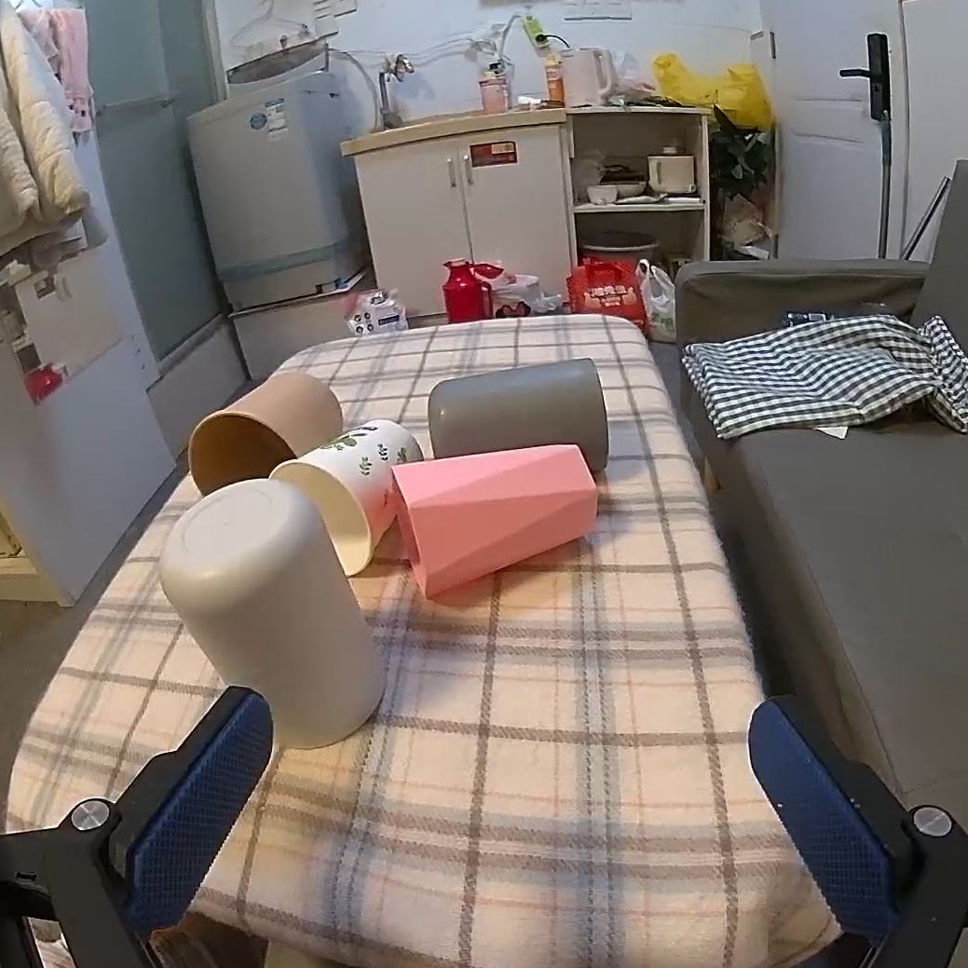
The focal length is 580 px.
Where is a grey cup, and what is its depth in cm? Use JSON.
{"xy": [531, 405], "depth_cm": 32.5}
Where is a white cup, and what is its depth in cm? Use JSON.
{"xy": [252, 578], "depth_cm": 17.8}
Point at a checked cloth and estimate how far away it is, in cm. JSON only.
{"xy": [547, 822], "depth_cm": 19.5}
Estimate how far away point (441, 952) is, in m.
0.157
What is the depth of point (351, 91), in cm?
170.3
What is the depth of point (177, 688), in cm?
25.8
